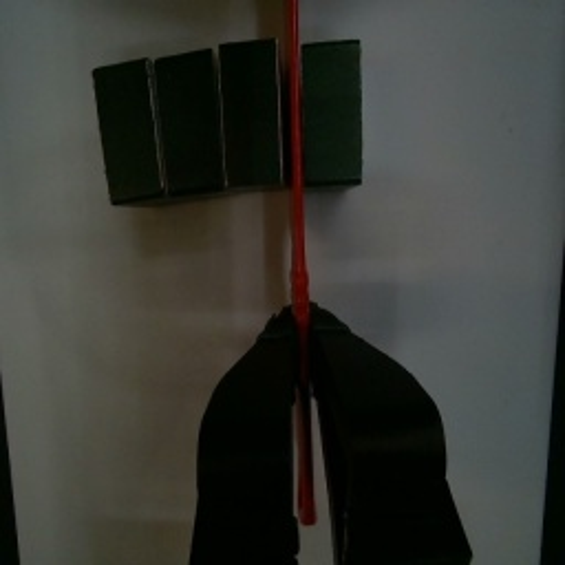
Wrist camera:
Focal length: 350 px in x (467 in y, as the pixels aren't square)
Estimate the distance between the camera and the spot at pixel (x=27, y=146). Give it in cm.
The spot at pixel (x=27, y=146) is at a depth of 15.8 cm.

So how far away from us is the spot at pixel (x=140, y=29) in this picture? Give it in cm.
The spot at pixel (x=140, y=29) lies at roughly 14.9 cm from the camera.

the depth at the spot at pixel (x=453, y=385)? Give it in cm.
Judging by eye, the spot at pixel (x=453, y=385) is 16.0 cm from the camera.

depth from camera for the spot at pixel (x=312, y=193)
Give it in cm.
In this image, the depth of the spot at pixel (x=312, y=193) is roughly 15.4 cm.

